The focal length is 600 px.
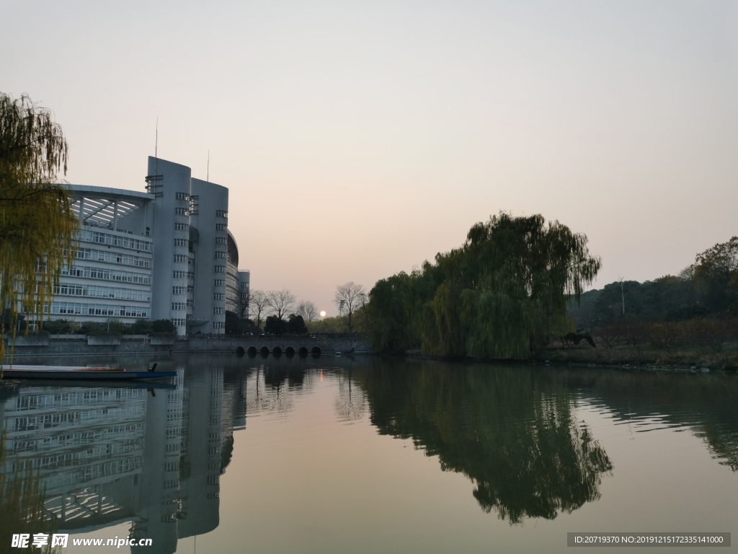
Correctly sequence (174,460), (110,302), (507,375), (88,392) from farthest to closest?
(110,302) → (507,375) → (88,392) → (174,460)

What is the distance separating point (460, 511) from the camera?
928 cm

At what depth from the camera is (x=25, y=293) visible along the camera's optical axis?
538 inches

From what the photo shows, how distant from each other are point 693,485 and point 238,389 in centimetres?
2262

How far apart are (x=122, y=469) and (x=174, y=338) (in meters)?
69.2

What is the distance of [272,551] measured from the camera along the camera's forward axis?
302 inches

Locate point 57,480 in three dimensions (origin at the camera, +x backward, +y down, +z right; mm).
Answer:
(-10609, 3630, -5558)

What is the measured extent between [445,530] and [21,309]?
5869cm

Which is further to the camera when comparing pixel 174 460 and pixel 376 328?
pixel 376 328

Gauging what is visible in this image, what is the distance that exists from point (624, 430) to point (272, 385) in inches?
799

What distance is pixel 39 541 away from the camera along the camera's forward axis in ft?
25.2

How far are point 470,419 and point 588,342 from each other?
3291 centimetres

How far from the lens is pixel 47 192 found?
13.5 m

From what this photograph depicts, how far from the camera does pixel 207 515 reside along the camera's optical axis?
9078 mm

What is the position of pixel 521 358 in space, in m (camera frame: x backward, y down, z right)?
(-41.31, 5.63, 10.58)

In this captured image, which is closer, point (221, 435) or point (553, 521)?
point (553, 521)

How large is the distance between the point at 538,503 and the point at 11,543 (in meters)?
7.56

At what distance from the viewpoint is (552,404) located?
20.9m

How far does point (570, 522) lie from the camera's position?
8742mm

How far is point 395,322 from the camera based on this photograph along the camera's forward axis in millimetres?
64312

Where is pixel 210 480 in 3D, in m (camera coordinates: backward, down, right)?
(-11.09, 3.78, -2.96)

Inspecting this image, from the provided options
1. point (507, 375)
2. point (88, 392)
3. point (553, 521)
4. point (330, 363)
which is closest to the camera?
point (553, 521)

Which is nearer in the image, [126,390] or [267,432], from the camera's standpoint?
[267,432]
